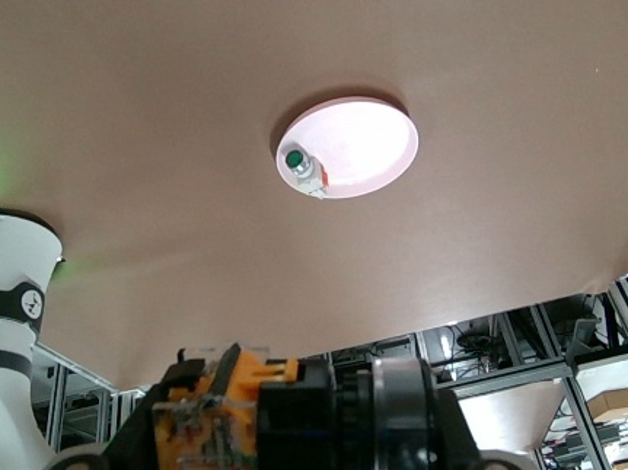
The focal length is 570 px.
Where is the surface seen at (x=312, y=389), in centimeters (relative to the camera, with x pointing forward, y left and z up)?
(13.4, 0.0, -3.6)

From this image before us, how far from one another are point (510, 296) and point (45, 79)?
0.961 metres

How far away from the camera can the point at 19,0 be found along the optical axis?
0.506m

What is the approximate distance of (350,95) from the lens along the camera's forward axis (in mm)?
652

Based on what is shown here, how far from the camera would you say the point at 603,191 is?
901 millimetres

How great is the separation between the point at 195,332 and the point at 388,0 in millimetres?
758

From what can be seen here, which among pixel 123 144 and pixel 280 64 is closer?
pixel 280 64

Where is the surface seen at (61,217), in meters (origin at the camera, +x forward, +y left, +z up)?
(0.767, 0.336, 0.024)

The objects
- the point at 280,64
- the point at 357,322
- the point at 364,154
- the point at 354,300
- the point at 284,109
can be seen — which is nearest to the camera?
the point at 280,64

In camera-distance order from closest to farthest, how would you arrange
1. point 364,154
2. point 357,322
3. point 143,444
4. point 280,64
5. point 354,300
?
point 143,444, point 280,64, point 364,154, point 354,300, point 357,322

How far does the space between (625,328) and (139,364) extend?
1021mm

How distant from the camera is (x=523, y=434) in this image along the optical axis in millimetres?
2397

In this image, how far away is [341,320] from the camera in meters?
1.160

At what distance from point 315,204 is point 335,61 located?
0.839 feet

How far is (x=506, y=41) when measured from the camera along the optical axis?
61.6cm

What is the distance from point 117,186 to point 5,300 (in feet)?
0.622

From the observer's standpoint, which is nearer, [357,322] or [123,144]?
[123,144]

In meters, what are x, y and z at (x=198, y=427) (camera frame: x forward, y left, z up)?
(0.131, 0.026, -0.044)

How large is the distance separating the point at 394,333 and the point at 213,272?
0.492m

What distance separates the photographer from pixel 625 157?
2.730ft

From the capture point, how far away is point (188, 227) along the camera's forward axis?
0.824 m

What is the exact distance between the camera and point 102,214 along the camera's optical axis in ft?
2.533
